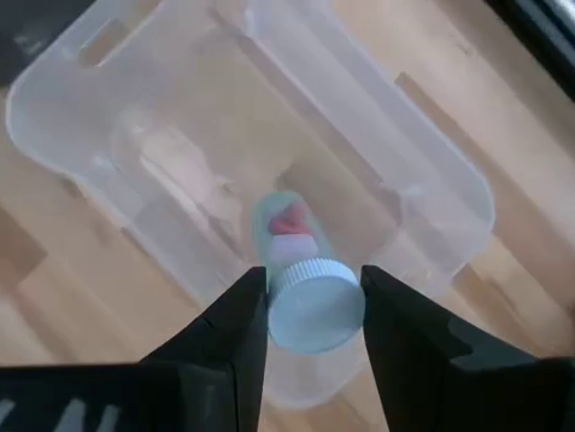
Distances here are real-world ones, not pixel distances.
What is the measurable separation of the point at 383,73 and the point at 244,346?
8.70 inches

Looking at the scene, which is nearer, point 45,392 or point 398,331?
point 45,392

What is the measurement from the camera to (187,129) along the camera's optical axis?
241 mm

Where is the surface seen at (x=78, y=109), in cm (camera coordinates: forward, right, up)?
(23.9, -12.9, 6.6)

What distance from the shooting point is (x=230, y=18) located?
0.24 meters

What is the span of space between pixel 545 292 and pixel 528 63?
5.76 inches

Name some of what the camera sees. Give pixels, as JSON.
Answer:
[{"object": "clear white-capped bottle", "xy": [297, 282]}]

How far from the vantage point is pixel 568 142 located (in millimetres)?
249

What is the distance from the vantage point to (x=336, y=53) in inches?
9.60

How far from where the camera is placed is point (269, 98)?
0.24m

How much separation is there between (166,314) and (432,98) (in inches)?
8.44

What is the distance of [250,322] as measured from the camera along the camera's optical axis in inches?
2.85

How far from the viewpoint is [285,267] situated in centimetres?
10.4

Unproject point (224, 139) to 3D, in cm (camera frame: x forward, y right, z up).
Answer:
(24.2, -3.9, 4.8)

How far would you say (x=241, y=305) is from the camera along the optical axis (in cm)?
7.9

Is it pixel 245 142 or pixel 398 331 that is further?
pixel 245 142

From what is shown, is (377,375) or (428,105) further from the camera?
(428,105)

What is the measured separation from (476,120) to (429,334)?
0.720ft
